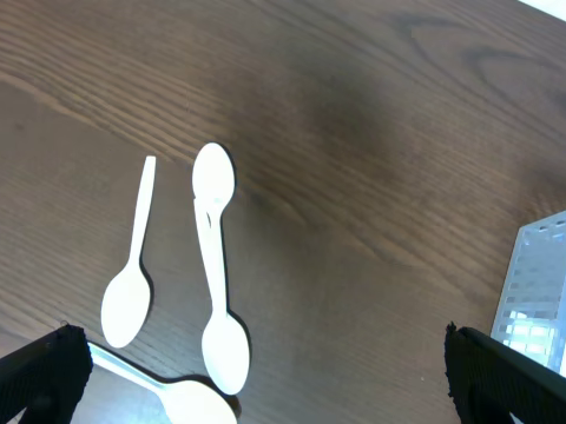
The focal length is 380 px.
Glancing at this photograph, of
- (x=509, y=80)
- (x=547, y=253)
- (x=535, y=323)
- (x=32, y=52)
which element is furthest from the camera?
(x=509, y=80)

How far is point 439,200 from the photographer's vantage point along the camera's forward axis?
382mm

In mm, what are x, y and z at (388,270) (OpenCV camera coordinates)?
(97, 54, 359)

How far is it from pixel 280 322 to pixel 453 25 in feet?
1.227

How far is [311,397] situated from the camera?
32.4cm

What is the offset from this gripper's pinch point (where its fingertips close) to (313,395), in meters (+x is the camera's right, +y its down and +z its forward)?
(0.031, 0.122, 0.230)

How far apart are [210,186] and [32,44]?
233mm

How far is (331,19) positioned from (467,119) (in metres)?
0.179

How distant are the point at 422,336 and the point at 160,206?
26.4 centimetres

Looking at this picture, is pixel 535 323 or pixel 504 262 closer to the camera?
pixel 535 323

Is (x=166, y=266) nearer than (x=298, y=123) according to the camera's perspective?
Yes

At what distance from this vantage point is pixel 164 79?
1.230ft

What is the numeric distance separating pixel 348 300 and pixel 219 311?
11.5 centimetres

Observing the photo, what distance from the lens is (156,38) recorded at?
15.14 inches

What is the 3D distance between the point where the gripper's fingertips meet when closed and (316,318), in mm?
255

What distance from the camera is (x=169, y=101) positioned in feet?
1.213

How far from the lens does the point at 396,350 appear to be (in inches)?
13.48

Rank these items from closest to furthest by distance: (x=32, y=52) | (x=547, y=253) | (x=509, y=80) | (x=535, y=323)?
(x=535, y=323)
(x=547, y=253)
(x=32, y=52)
(x=509, y=80)

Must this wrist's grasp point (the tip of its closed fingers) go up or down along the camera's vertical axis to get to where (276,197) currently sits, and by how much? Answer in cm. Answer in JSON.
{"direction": "up", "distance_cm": 4.8}

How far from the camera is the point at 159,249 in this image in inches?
13.21

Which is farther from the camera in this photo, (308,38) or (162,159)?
(308,38)

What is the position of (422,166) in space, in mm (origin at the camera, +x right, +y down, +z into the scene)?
(139, -45, 389)

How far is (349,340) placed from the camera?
1.113 ft

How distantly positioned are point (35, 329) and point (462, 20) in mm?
531

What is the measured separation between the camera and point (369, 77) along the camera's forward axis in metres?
0.405

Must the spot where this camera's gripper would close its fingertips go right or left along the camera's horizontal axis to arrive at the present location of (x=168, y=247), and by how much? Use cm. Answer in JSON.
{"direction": "left", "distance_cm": 9.7}

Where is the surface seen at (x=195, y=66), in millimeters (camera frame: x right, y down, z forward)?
(-89, -147, 382)
